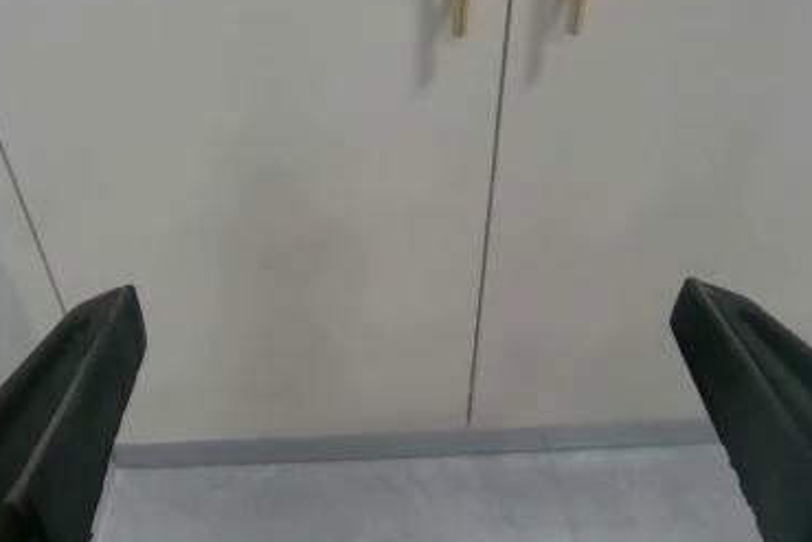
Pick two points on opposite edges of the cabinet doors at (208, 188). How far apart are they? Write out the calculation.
True size ≈ 38.8 cm
Edges: (23, 188), (486, 188)
Size in pixels = 486 - 23 = 463 px
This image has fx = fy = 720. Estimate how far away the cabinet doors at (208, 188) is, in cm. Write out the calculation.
Depth = focal length · true size / size in pixels = 720 · 38.8 / 463 = 60.3 cm
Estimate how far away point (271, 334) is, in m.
0.712
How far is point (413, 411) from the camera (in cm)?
79.4
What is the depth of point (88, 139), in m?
0.569
